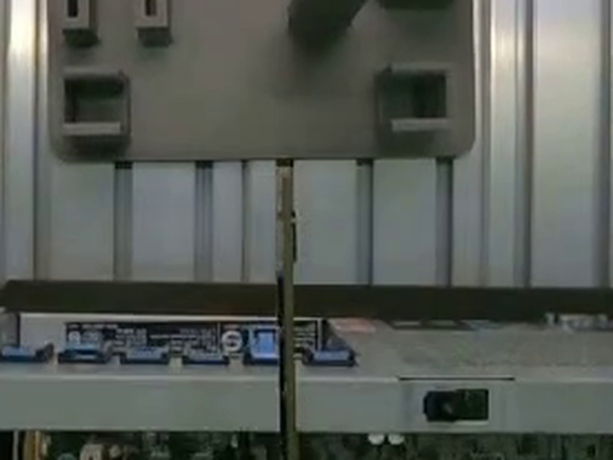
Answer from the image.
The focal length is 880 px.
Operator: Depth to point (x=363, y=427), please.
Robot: about 268 mm
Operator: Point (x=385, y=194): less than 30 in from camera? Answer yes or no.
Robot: yes
